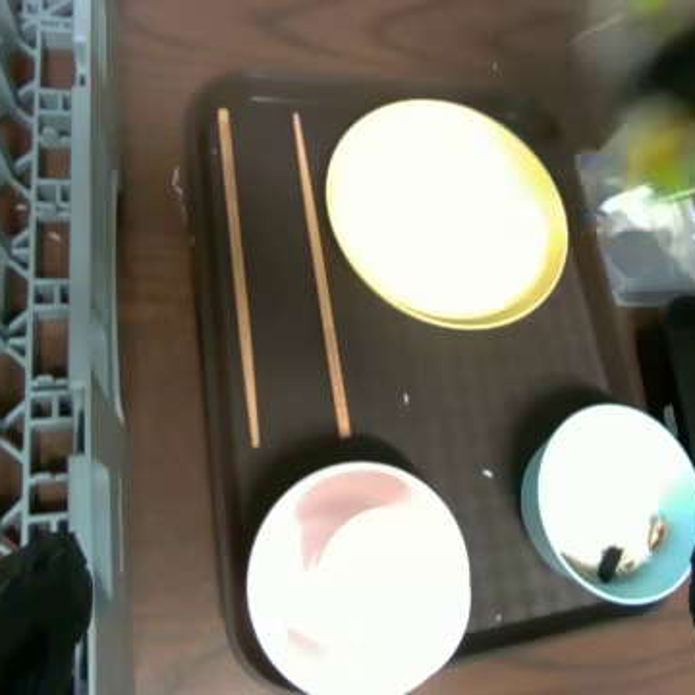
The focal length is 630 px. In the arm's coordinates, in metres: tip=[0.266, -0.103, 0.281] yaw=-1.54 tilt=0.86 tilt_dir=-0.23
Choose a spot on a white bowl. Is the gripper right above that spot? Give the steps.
White bowl: pixel (361, 566)
Where the gripper would land: (233, 580)
Gap right in the image ≈ 0.073 m
Gap up in the image ≈ 0.009 m
Image right, in the arm's axes = (cos(yaw), sin(yaw)) = (cos(-1.54), sin(-1.54)) = (0.031, -1.000)
Image up, in the arm's axes = (-sin(yaw), cos(yaw)) = (1.000, 0.031)
Move = gap right * image right + gap up * image up = 0.073 * (0.031, -1.000) + 0.009 * (1.000, 0.031) = (0.011, -0.073) m
Goal = tip + move = (0.266, -0.103) + (0.011, -0.073) = (0.277, -0.176) m
Distance to move = sqrt(0.011^2 + (-0.073)^2) = 0.074 m
Lined up (within 0.02 m)? 0.074 >= 0.02, so no
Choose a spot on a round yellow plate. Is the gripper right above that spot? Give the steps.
Round yellow plate: pixel (443, 199)
Where the gripper would land: (233, 580)
Gap right in the image ≈ 0.127 m
Gap up in the image ≈ 0.269 m
Image right, in the arm's axes = (cos(yaw), sin(yaw)) = (cos(-1.54), sin(-1.54)) = (0.031, -1.000)
Image up, in the arm's axes = (-sin(yaw), cos(yaw)) = (1.000, 0.031)
Move = gap right * image right + gap up * image up = 0.127 * (0.031, -1.000) + 0.269 * (1.000, 0.031) = (0.273, -0.119) m
Goal = tip + move = (0.266, -0.103) + (0.273, -0.119) = (0.539, -0.222) m
Distance to move = sqrt(0.273^2 + (-0.119)^2) = 0.298 m
Lined up (within 0.02 m)? 0.298 >= 0.02, so no
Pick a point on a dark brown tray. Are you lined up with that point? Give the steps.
Dark brown tray: pixel (493, 385)
Where the gripper would land: (233, 580)
Gap right in the image ≈ 0.163 m
Gap up in the image ≈ 0.129 m
Image right, in the arm's axes = (cos(yaw), sin(yaw)) = (cos(-1.54), sin(-1.54)) = (0.031, -1.000)
Image up, in the arm's axes = (-sin(yaw), cos(yaw)) = (1.000, 0.031)
Move = gap right * image right + gap up * image up = 0.163 * (0.031, -1.000) + 0.129 * (1.000, 0.031) = (0.134, -0.159) m
Goal = tip + move = (0.266, -0.103) + (0.134, -0.159) = (0.400, -0.262) m
Distance to move = sqrt(0.134^2 + (-0.159)^2) = 0.208 m
Lined up (within 0.02 m)? 0.208 >= 0.02, so no
